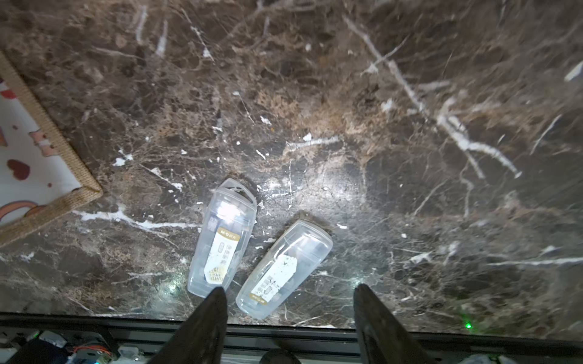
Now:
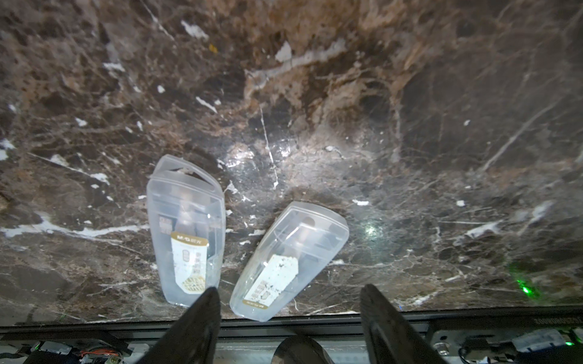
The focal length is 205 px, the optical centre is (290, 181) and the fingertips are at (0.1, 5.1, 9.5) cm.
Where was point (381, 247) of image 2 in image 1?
[354, 264]
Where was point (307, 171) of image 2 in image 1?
[310, 201]
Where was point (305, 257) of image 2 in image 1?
[301, 261]
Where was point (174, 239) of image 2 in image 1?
[218, 233]
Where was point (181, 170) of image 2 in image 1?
[233, 189]
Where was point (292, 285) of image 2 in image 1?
[289, 284]
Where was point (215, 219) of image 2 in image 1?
[248, 223]
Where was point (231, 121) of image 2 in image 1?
[272, 165]
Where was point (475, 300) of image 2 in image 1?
[426, 323]
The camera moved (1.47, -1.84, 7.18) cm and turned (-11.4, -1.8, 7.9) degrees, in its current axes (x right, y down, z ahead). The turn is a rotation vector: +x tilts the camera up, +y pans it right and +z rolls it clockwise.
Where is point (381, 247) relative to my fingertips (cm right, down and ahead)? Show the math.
Match in image 1: (354, 264)
Lens distortion: small, but non-square pixels can throw off triangulation
Estimated depth: about 14.8 cm
Right of the camera: about 6.6 cm
Down from the camera: about 4.5 cm
Offset = (right, down, depth) - fingertips = (6.6, 4.5, 14.8) - (0.1, 5.1, 9.5) = (6.5, -0.6, 5.3) cm
Between the fingers? no
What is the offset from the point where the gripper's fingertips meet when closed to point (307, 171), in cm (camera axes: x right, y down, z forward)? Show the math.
Match in image 1: (310, 201)
Lens distortion: small, but non-square pixels can throw off triangulation
Estimated depth: about 11.5 cm
Right of the camera = (x - centre x) * depth / focal length = (307 - 290) * 11.5 / 205 = 1.0 cm
Down from the camera = (y - centre y) * depth / focal length = (171 - 181) * 11.5 / 205 = -0.6 cm
Offset = (right, down, depth) - fingertips = (1.0, -0.6, 11.5) - (0.1, 5.1, 9.5) = (0.9, -5.7, 2.0) cm
Between the fingers? no
